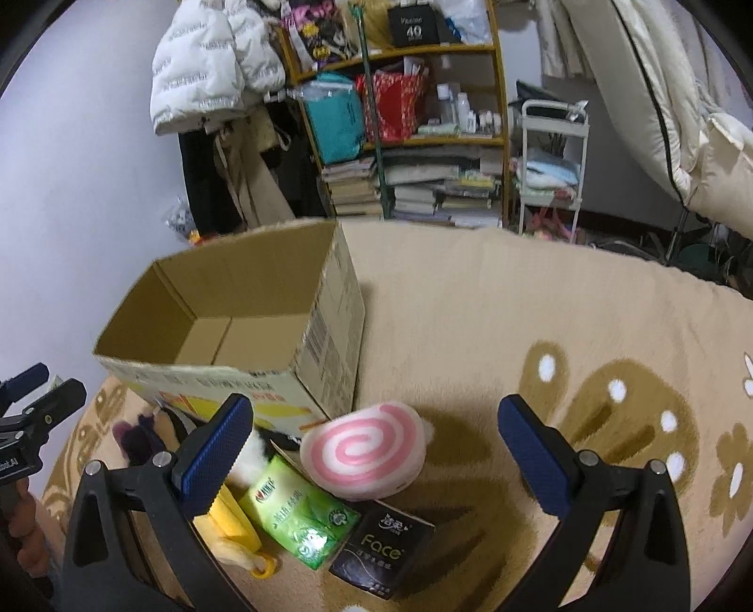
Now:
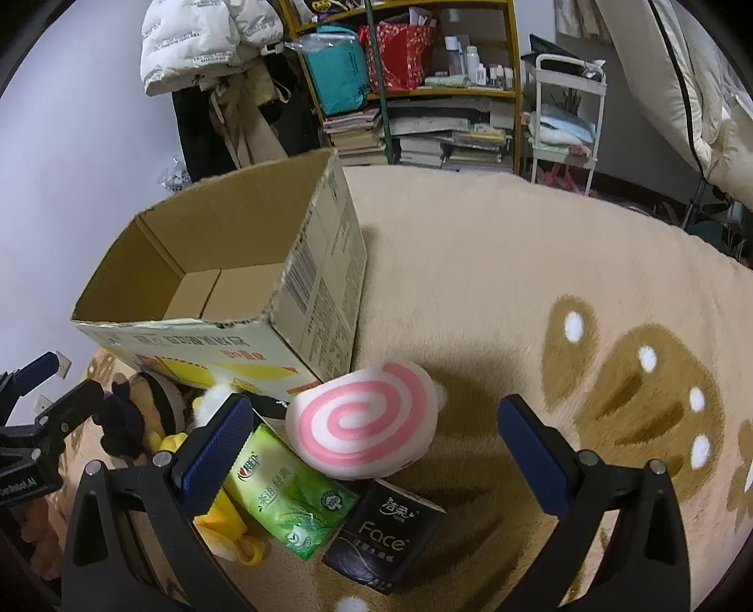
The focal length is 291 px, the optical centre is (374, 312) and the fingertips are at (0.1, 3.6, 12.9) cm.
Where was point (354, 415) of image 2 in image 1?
[357, 445]
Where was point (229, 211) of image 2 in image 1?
[244, 268]
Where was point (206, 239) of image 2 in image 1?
[220, 290]
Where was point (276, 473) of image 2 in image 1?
[290, 496]
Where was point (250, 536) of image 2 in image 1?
[264, 553]
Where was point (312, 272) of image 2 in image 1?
[323, 332]
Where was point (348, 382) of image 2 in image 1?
[352, 419]
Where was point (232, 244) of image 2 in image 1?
[244, 296]
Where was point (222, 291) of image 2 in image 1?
[233, 338]
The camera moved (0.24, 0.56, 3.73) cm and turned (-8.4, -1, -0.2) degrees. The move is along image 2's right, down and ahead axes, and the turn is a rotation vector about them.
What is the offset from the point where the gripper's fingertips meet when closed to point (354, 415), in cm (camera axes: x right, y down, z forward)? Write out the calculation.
Same point in image 1: (357, 445)
Lens distortion: too large to triangulate
Depth by eye: about 13.5 cm
Right of the camera: about -1.0 cm
Down from the camera: about 5.0 cm
From the fingertips = (right, down, depth) - fingertips = (-1.0, 5.0, 13.5) - (0.1, 3.6, 12.9) = (-1.1, 1.4, 0.6) cm
Between the fingers? maybe
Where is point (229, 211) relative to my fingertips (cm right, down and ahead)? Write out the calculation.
Same point in image 1: (244, 268)
Lens distortion: too large to triangulate
Depth by eye: about 22.7 cm
Right of the camera: about -13.0 cm
Down from the camera: about -9.1 cm
From the fingertips = (right, down, depth) - fingertips = (-13.0, -9.1, 22.7) - (0.1, 3.6, 12.9) = (-13.1, -12.7, 9.8) cm
Between the fingers? no
